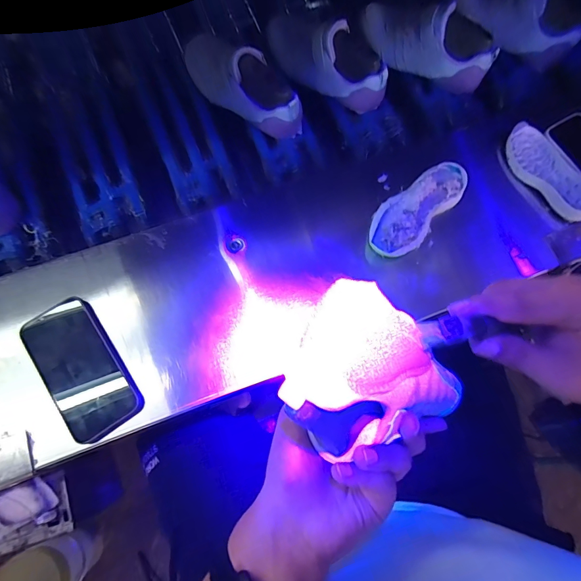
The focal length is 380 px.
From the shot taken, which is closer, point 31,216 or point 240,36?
point 31,216

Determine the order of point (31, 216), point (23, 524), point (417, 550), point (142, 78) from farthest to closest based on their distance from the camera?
point (142, 78) > point (31, 216) > point (23, 524) > point (417, 550)

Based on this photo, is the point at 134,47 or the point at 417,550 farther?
the point at 134,47

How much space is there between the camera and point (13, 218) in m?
0.517

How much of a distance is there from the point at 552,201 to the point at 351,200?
28.0 cm

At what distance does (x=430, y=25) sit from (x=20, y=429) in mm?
786

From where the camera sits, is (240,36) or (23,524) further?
(240,36)

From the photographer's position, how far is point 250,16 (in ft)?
2.254

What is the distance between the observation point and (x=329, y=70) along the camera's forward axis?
58.0 centimetres

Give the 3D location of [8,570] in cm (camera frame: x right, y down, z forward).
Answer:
(-31.5, 31.2, 42.1)

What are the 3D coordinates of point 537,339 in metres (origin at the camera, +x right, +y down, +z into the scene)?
(0.169, 0.033, 0.257)

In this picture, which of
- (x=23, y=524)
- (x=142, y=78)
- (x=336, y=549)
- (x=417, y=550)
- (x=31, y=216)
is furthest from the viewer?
(x=142, y=78)

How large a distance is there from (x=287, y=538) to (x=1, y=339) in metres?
0.426

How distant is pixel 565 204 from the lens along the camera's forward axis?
1.704 ft

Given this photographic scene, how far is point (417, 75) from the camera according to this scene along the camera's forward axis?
63.7 centimetres

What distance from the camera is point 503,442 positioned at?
58.4cm

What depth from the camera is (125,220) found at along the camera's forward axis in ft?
1.814

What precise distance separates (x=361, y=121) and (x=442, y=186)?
0.651 feet

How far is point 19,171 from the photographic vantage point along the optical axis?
22.40 inches

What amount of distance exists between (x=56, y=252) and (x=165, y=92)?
307 mm

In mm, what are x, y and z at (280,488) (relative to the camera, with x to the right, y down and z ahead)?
(-7, 135, 257)

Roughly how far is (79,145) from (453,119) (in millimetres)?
607

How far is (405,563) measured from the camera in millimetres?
329
